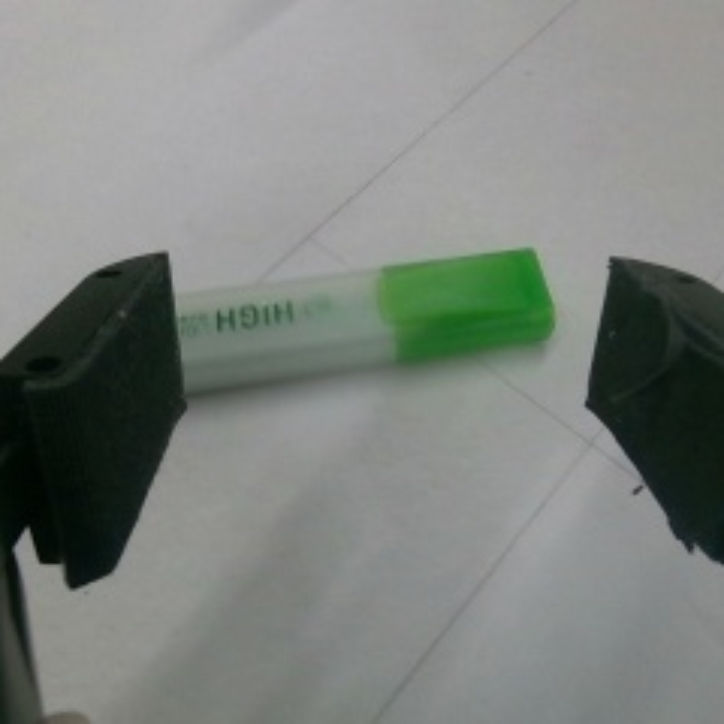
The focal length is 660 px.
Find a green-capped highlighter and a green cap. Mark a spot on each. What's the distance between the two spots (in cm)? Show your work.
Green-capped highlighter: at (426, 309), depth ~ 15.8 cm
Green cap: at (469, 303), depth ~ 15.9 cm
Difference across the image ~ 1.0 cm
Depth difference = 15.9 - 15.8 = 0.1 cm
Distance = sqrt(difference across the image**2 + depth difference**2) = sqrt(1.0**2 + 0.1**2) = 1.0 cm
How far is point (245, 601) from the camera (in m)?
0.14
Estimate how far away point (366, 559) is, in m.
0.14
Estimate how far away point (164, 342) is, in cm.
10.3
